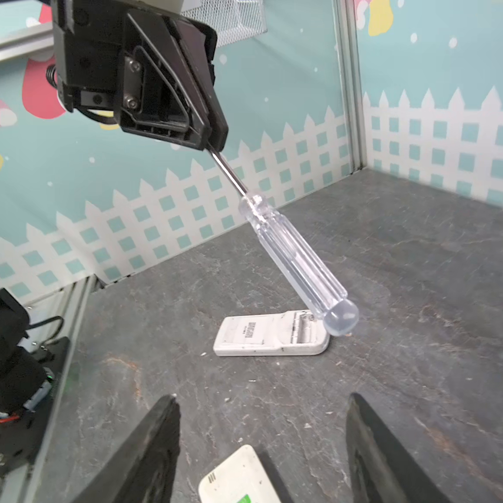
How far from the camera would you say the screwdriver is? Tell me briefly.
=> About 12.5 cm.
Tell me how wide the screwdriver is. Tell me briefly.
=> Probably around 1.6 cm.
